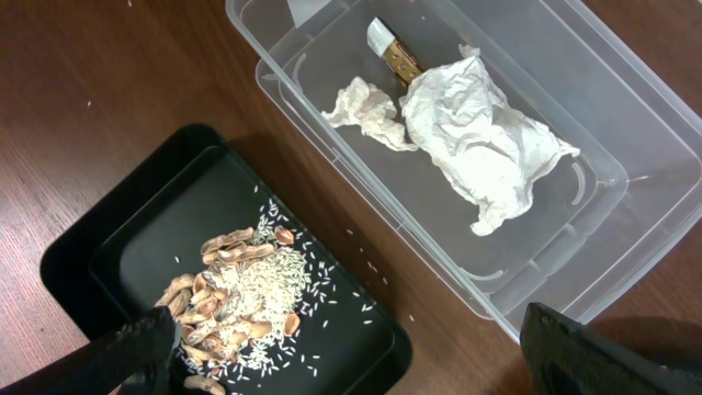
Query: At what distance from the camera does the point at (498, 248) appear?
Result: Approximately 12.6 in.
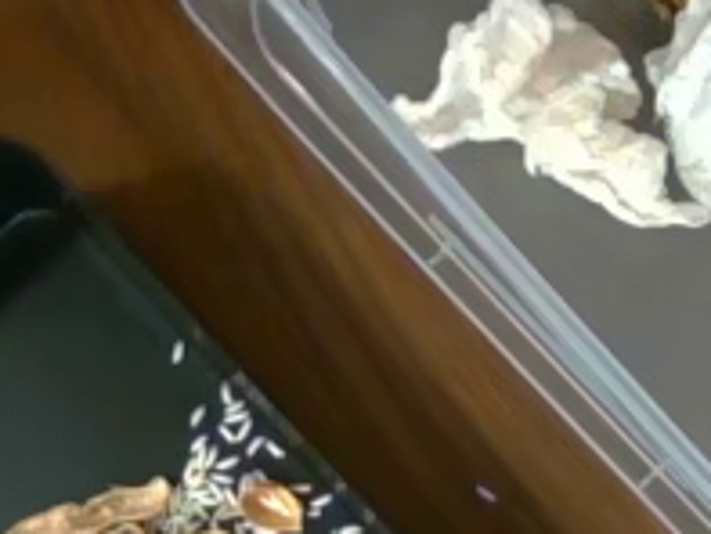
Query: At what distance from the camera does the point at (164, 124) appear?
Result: Approximately 14.0 in.
